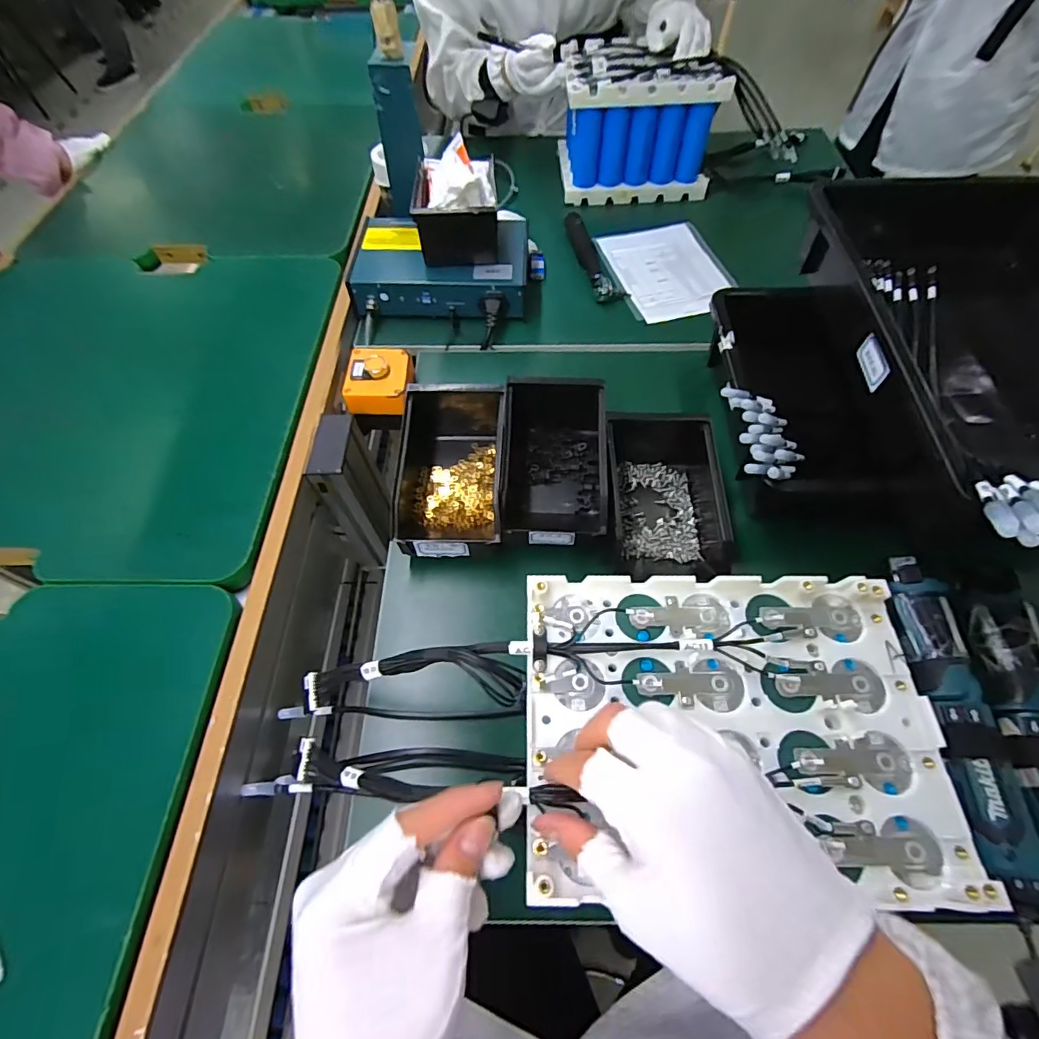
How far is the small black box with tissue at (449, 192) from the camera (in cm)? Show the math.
Opposite edges: (457, 133), (466, 266)
Actual size: about 17.1 cm
Size in the image = sqrt((466 - 457)^2 + (266 - 133)^2) = 133 px
Focal length: about 510 px
Distance = focal length * actual size / size in the image = 510 * 17.1 / 133 = 65.6 cm
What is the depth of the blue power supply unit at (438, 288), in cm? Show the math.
Opposite edges: (350, 270), (528, 269)
Actual size: about 24.5 cm
Size in the image = sqrt((528 - 350)^2 + (270 - 269)^2) = 178 px
Distance = focal length * actual size / size in the image = 510 * 24.5 / 178 = 70.2 cm
